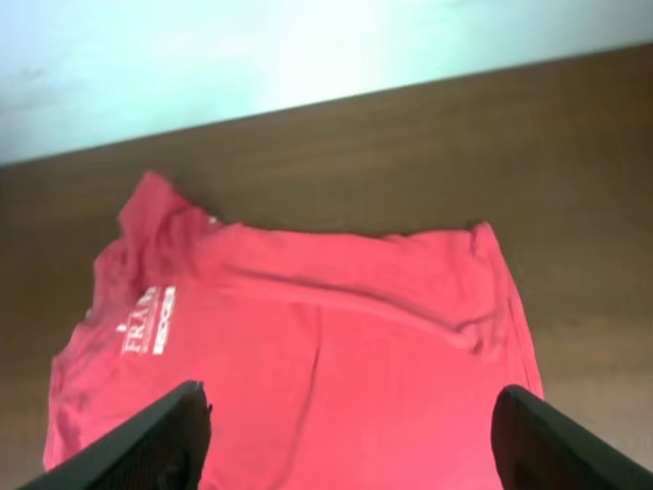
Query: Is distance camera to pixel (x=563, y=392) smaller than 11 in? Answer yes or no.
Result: No.
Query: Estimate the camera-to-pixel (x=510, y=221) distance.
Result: 23.1 in, roughly.
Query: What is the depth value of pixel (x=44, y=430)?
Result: Maybe 24.9 in.
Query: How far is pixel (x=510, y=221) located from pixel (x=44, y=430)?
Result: The distance is about 27.9 in.
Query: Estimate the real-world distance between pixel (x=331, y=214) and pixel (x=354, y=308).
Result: My estimate is 6.0 in.
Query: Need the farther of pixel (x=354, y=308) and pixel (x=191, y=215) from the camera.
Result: It's pixel (x=191, y=215).
